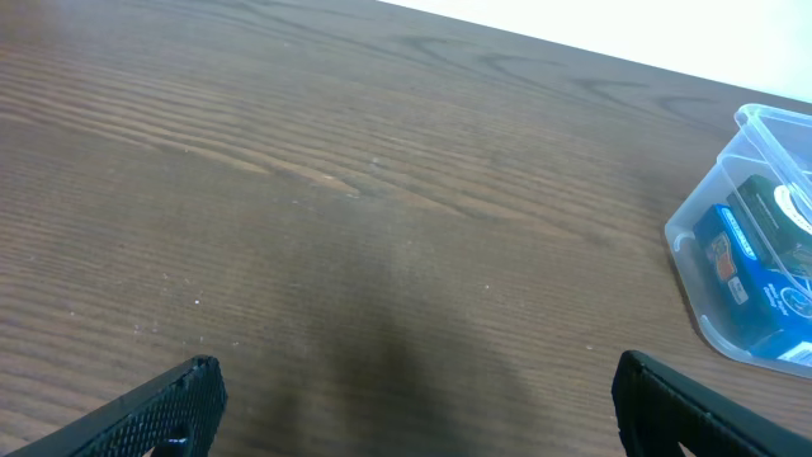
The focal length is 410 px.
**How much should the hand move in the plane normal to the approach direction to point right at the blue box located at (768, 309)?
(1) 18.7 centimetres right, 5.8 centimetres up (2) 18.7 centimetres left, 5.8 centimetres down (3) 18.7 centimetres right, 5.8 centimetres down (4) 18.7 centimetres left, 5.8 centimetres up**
3

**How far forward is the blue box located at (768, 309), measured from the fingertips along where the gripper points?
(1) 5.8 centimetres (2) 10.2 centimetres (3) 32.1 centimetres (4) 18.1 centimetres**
2

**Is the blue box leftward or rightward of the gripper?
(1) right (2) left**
1

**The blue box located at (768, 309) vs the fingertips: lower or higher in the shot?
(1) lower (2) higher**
2

